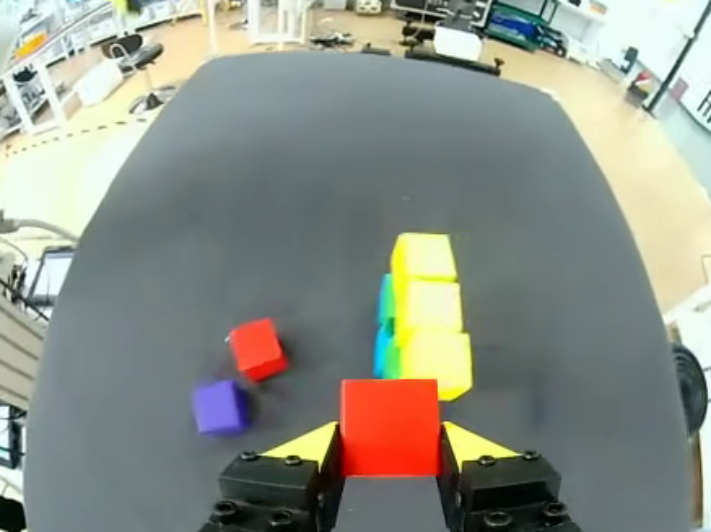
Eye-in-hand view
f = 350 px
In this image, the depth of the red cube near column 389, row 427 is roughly 10.0 centimeters.
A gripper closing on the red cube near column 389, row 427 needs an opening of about 3.1 centimeters.
